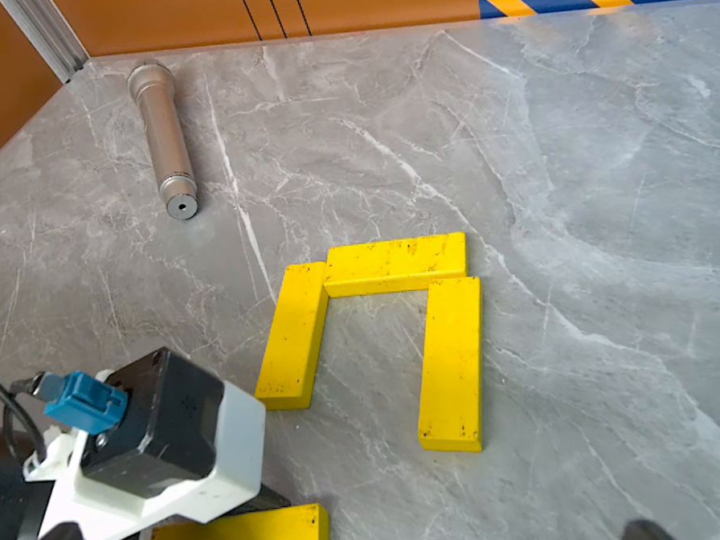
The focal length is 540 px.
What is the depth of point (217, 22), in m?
0.675
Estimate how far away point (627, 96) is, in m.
0.385
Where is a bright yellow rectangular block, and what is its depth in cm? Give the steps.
Pixel: (387, 265)
Edges: (326, 274), (466, 258)
Apparent span = sqrt((466 - 326)^2 + (274 - 258)^2) = 141 px
Physical span ≈ 8.8 cm
Distance = focal length * physical span / apparent span = 540 * 8.8 / 141 = 33.7 cm
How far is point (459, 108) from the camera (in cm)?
43.5
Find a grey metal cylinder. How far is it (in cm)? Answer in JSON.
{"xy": [152, 84], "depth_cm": 55.2}
